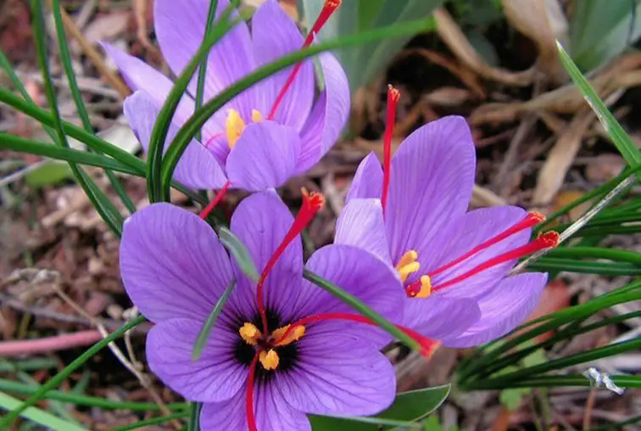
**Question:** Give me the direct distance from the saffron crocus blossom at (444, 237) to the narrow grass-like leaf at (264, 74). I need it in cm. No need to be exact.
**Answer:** 7cm

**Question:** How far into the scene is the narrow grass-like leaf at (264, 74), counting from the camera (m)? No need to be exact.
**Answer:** 0.16m

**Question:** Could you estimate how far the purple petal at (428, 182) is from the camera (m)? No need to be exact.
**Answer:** 0.22m

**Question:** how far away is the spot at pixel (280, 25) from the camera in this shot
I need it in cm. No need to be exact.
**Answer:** 23cm

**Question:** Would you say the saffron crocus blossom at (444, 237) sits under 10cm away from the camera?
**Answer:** No

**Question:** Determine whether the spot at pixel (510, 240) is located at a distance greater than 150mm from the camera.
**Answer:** Yes

